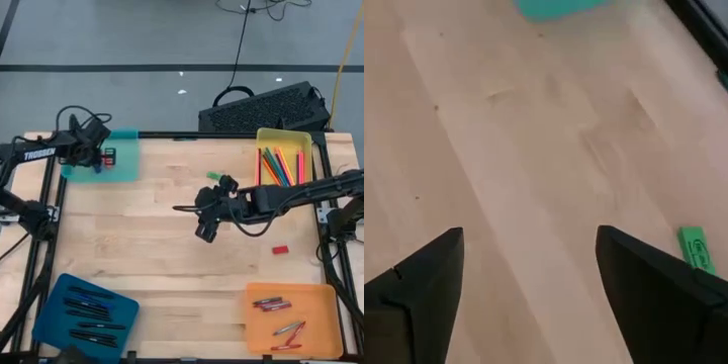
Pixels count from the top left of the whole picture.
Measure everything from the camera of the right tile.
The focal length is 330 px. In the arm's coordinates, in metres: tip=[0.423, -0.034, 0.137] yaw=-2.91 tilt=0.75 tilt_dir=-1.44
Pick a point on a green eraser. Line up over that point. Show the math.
Green eraser: at (695, 249)
Going straight down, the gripper lands at: (495, 281)
Offset right in the picture: about 0.166 m
Offset up in the picture: about 0.028 m
Picture right, in the arm's axes = (cos(yaw), sin(yaw)) = (cos(-2.91), sin(-2.91)) = (-0.973, -0.230)
Picture up, in the arm's axes = (-sin(yaw), cos(yaw)) = (0.230, -0.973)
Move = offset right * picture right + offset up * picture up = 0.166 * (-0.973, -0.230) + 0.028 * (0.230, -0.973) = (-0.155, -0.065) m
Goal = tip + move = (0.423, -0.034) + (-0.155, -0.065) = (0.268, -0.099) m
Distance to move = sqrt((-0.155)^2 + (-0.065)^2) = 0.168 m
Lined up already (within 0.02 m)? 0.168 >= 0.02, so no
